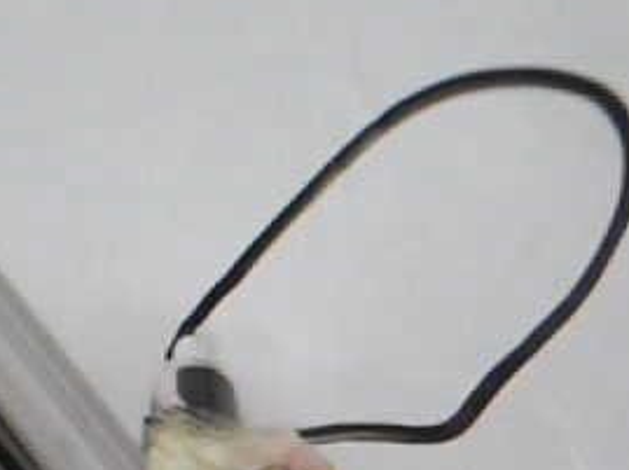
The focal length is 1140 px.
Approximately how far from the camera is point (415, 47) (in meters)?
0.19

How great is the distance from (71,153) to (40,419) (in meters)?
0.05

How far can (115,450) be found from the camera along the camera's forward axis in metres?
0.22

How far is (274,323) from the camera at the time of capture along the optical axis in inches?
7.99

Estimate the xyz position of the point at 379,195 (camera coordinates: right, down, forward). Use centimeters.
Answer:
(1.1, -0.7, 19.4)

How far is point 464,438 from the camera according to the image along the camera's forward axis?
185 mm

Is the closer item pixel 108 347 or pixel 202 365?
pixel 202 365

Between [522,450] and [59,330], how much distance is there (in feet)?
0.31

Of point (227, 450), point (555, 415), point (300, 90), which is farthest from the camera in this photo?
point (300, 90)

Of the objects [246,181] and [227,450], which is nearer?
[227,450]

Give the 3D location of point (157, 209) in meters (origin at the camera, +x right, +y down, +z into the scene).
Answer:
(-0.030, -0.005, 0.215)

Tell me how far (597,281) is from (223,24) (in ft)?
0.27

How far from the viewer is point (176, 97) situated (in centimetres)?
21.4

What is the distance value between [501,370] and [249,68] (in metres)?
0.07

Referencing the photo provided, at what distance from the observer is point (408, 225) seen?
19.2 centimetres

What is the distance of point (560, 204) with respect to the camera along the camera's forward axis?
0.589ft

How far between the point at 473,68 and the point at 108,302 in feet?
0.27

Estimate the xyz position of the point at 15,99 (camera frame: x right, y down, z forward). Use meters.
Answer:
(-0.061, -0.028, 0.233)

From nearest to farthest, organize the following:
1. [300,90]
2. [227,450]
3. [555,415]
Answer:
[227,450] → [555,415] → [300,90]

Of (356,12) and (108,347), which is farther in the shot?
(108,347)

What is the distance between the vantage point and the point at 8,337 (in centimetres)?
22.8

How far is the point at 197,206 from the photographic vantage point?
0.21 m
